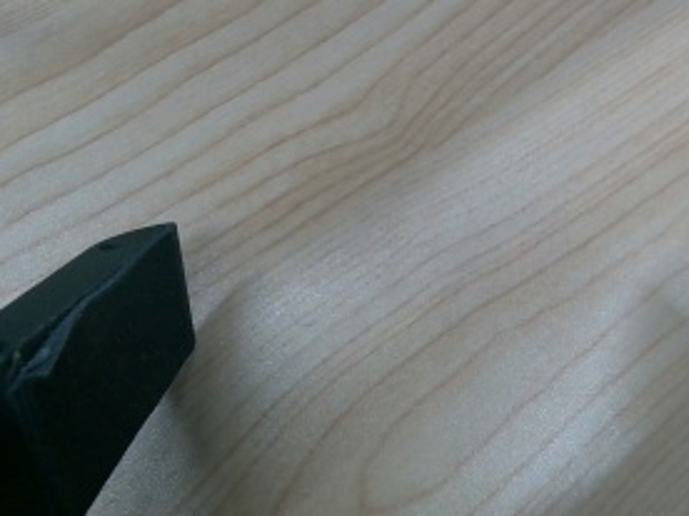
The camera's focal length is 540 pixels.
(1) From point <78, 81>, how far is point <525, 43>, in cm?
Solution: 13.0 cm
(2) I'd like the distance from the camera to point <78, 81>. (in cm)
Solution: 16.1 cm
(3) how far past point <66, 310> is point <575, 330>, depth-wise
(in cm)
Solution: 5.6 cm
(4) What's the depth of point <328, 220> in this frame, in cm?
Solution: 14.1 cm
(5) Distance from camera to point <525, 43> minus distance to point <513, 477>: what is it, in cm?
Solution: 3.9 cm
